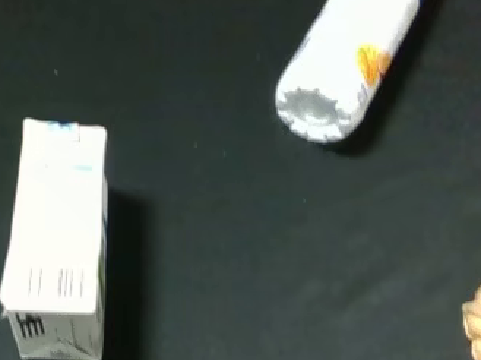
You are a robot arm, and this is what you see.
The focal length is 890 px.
Could you tell me the width of the carton seen at 54,239? Roughly is fine. Reply in plain English.

Width-wise, the carton seen at 54,239 comes in at 4 cm.

How far back from the lens is the bottle seen at 361,44? Roughly is fine. Reply in plain English.

The picture puts the bottle seen at 361,44 at a depth of 49 cm.

Whats the length of the carton seen at 54,239
Roughly is fine. Reply in plain English.

The physical length of the carton seen at 54,239 comes to roughly 12 cm.

Range to the carton seen at 54,239? Roughly is fine. Reply in plain English.

From the lens, the carton seen at 54,239 is about 41 cm away.

Measure the bottle seen at 361,44 to the carton seen at 54,239, straight line. Roughly is fine. Reply in plain English.

In the real scene, the bottle seen at 361,44 and the carton seen at 54,239 are separated by 21 cm, point to point.

